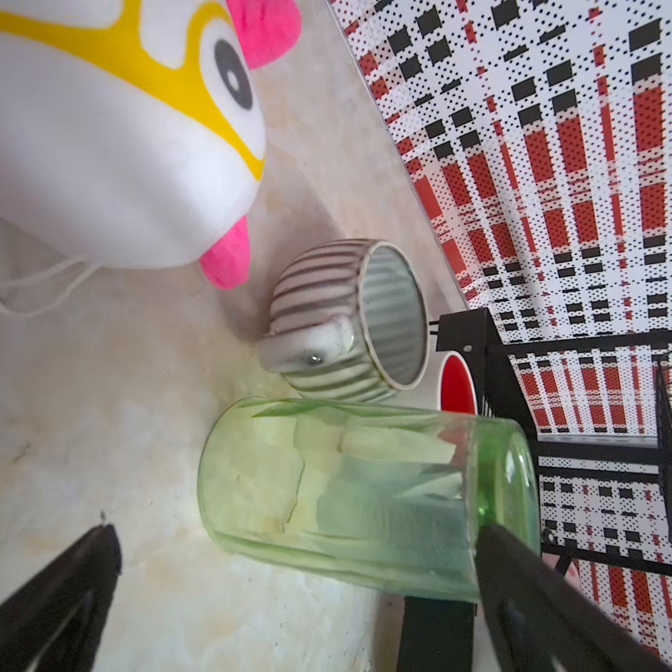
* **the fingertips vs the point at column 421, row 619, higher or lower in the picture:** higher
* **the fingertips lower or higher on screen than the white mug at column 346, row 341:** lower
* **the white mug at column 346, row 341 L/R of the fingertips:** right
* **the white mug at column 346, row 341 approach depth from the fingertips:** 104 millimeters
